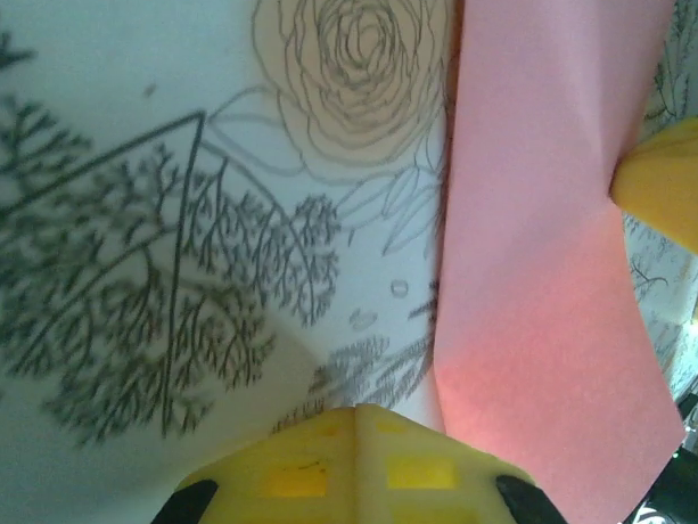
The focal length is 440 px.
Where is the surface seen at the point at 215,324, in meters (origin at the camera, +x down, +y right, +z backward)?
(0.009, -0.020, -0.067)

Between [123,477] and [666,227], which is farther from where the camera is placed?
[666,227]

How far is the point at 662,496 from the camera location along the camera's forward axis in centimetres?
38.8

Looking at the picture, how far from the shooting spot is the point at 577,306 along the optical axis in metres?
0.147

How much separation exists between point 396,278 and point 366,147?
29mm

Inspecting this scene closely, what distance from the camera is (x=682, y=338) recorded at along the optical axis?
0.324m

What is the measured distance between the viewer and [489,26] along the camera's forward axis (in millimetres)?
82

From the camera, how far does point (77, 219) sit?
50 millimetres

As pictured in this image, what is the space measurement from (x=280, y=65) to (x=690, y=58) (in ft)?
0.525

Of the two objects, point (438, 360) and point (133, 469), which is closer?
point (133, 469)

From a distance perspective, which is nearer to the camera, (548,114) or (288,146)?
(288,146)

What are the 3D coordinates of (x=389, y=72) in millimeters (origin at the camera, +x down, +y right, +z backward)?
(-30, 7, -71)

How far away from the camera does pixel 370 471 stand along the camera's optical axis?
0.213 ft

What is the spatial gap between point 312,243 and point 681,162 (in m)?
0.117

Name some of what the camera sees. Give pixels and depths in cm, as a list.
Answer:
- paper [549,277]: 13.0 cm

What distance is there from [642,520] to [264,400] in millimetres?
483

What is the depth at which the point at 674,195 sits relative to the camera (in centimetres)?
12.6

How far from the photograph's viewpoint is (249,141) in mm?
60
